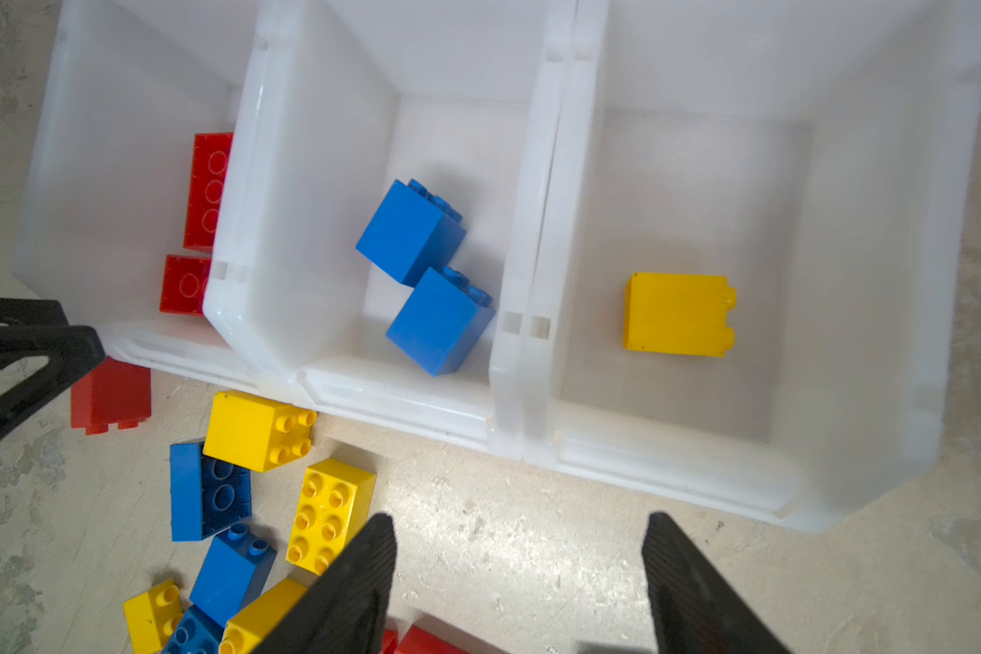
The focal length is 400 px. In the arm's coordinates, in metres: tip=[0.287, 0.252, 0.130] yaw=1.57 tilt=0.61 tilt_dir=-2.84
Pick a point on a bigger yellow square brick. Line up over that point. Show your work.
Bigger yellow square brick: pixel (336, 492)
Spot straight below the gripper: (552, 463)
Error right in the picture ≈ -0.114 m
Error up in the picture ≈ -0.023 m
Picture right, in the arm's axes = (cos(yaw), sin(yaw)) = (cos(1.57), sin(1.57)) = (0.001, 1.000)
Picture up, in the arm's axes = (-sin(yaw), cos(yaw)) = (-1.000, 0.001)
Move = error right × picture right + error up × picture up = -0.114 × (0.001, 1.000) + (-0.023) × (-1.000, 0.001) = (0.023, -0.114) m
Target = tip + move = (0.287, 0.252) + (0.023, -0.114) = (0.310, 0.138) m
Distance to move = √(0.023² + (-0.114)²) = 0.116 m
Lined up already (within 0.02 m)? 0.116 ≥ 0.02, so no
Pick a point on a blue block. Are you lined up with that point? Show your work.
Blue block: pixel (410, 239)
Spot straight below the gripper: (552, 463)
Error right in the picture ≈ -0.067 m
Error up in the picture ≈ 0.094 m
Picture right, in the arm's axes = (cos(yaw), sin(yaw)) = (cos(1.57), sin(1.57)) = (0.001, 1.000)
Picture up, in the arm's axes = (-sin(yaw), cos(yaw)) = (-1.000, 0.001)
Move = error right × picture right + error up × picture up = -0.067 × (0.001, 1.000) + 0.094 × (-1.000, 0.001) = (-0.094, -0.067) m
Target = tip + move = (0.287, 0.252) + (-0.094, -0.067) = (0.193, 0.185) m
Distance to move = √((-0.094)² + (-0.067)²) = 0.115 m
Lined up (within 0.02 m)? 0.115 ≥ 0.02, so no
